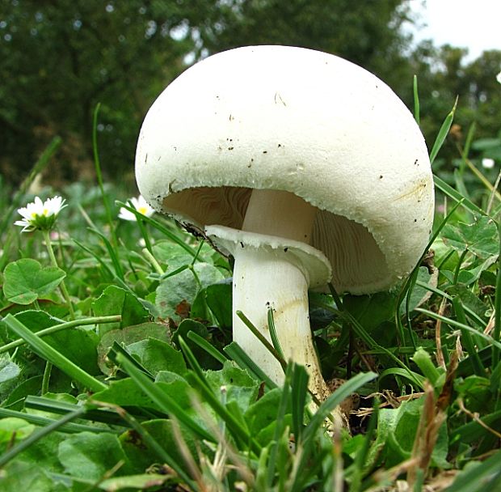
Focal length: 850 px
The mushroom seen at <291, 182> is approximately 8.0 centimetres in width.
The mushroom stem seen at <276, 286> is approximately 2.3 centimetres in width.
